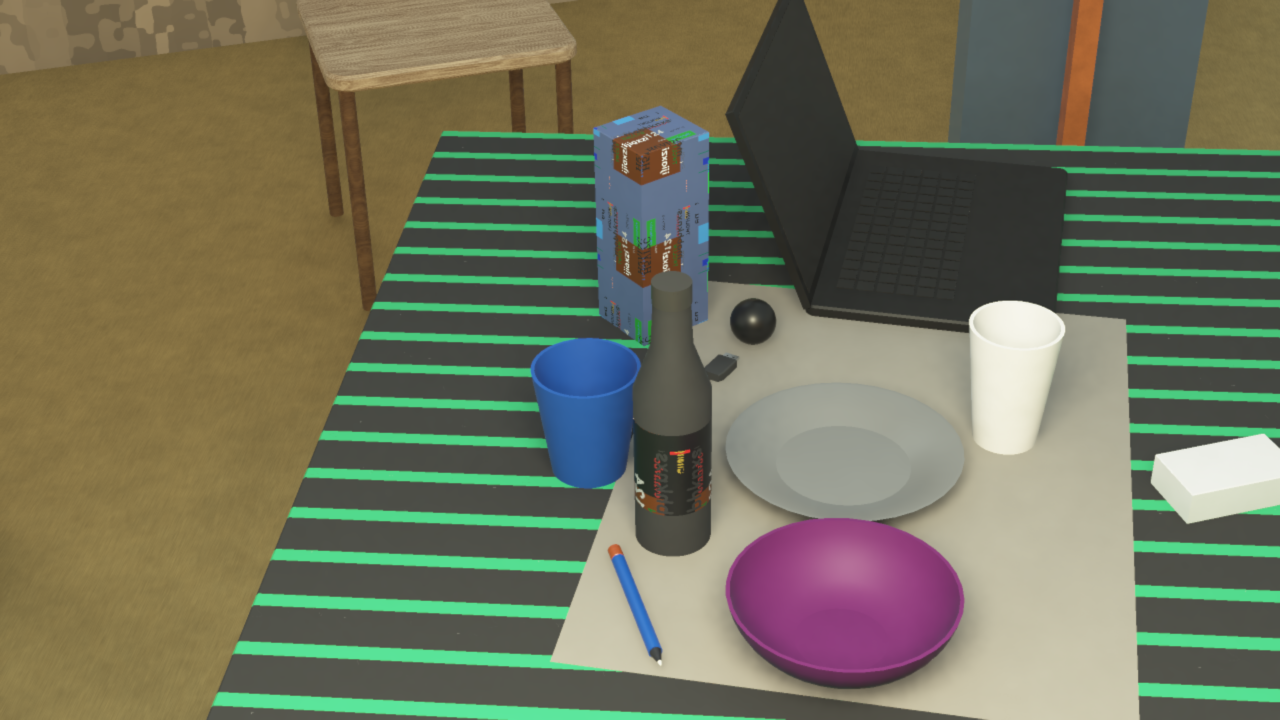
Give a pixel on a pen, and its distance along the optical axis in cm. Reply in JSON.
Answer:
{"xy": [635, 603], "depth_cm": 134.3}

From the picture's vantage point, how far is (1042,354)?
4.751 feet

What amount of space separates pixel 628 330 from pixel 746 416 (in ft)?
0.63

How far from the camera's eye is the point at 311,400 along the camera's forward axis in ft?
9.94

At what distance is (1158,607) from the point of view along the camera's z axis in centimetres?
134.6

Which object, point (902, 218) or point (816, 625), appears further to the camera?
point (902, 218)

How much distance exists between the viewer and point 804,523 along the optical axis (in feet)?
4.45

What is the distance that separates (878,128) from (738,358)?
7.671 ft

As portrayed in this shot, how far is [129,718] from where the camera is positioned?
7.869 feet

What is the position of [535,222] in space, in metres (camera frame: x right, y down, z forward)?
(-0.108, -0.142, 1.866)

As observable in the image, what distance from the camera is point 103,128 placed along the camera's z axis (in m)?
3.93

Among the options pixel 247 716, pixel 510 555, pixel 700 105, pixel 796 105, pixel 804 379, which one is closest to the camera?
pixel 247 716

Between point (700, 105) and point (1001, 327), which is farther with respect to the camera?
point (700, 105)

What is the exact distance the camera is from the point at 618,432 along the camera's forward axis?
1453mm

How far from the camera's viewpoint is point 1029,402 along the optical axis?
1.48 metres

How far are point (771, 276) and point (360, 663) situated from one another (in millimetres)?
642

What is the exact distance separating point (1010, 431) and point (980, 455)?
0.03 metres

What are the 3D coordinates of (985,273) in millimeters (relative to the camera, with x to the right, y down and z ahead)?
(334, -84, 1741)

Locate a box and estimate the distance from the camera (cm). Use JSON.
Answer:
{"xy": [650, 214], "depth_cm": 159.2}
